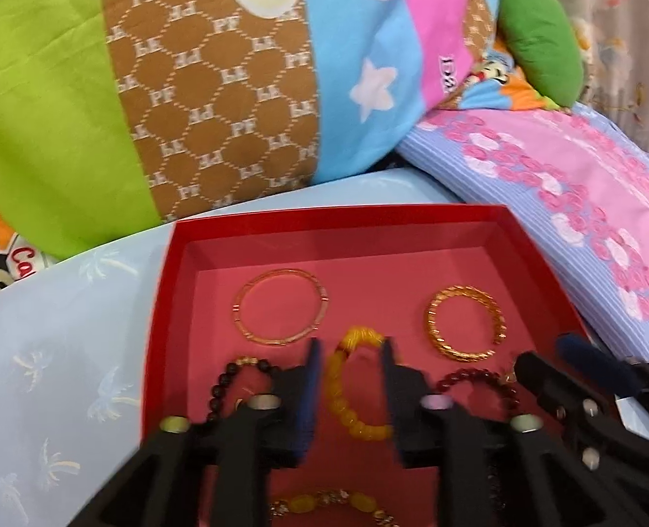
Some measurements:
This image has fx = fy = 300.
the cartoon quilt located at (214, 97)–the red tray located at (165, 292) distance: 5 in
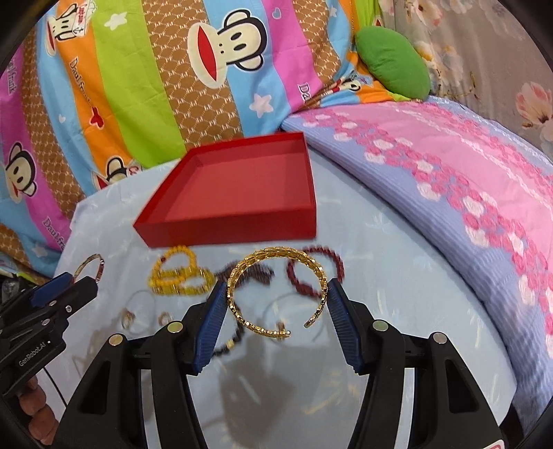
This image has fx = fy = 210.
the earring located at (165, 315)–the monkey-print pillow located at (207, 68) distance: 19 in
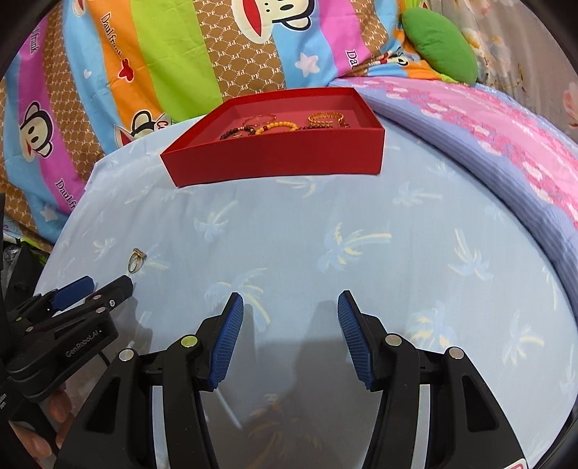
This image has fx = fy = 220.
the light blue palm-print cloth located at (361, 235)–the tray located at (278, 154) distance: 4 in
